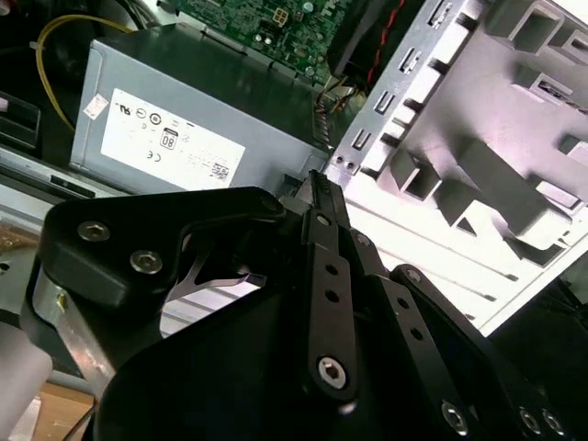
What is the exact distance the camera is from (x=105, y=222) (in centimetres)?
8.0

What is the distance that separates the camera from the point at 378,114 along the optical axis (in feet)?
0.605

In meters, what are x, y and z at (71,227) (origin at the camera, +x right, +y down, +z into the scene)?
(-0.046, 0.002, 0.075)

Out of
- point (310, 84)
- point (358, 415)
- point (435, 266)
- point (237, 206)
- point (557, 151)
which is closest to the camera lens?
point (358, 415)

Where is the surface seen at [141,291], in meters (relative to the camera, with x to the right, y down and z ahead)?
(-0.030, 0.014, 0.071)

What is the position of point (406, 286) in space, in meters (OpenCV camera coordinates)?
(0.036, 0.022, 0.116)

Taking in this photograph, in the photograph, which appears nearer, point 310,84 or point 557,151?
point 310,84

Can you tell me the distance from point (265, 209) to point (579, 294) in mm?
1626

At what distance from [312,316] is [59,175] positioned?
0.206 m

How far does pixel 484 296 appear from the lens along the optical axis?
47.7 centimetres

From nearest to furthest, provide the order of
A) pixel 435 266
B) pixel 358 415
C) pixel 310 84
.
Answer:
pixel 358 415
pixel 310 84
pixel 435 266

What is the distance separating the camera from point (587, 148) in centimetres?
34.6

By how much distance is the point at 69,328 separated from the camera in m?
0.075

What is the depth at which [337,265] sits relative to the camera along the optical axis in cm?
9.9

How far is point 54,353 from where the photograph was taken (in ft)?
0.279

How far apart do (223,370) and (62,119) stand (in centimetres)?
28.7

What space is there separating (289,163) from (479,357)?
14.9 cm

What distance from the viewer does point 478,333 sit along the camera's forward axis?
0.104m

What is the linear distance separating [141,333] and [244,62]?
0.889 feet

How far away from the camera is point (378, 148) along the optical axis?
37.0 cm

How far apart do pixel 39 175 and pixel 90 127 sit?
0.145 feet

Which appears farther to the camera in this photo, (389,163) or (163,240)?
(389,163)
